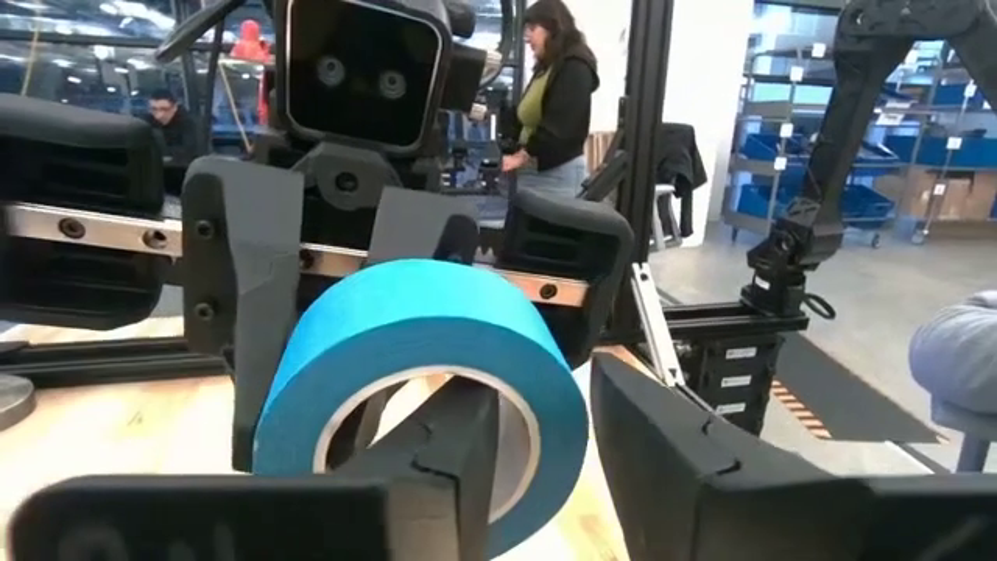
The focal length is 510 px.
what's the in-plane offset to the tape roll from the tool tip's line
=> 2.3 centimeters left and 2.2 centimeters up
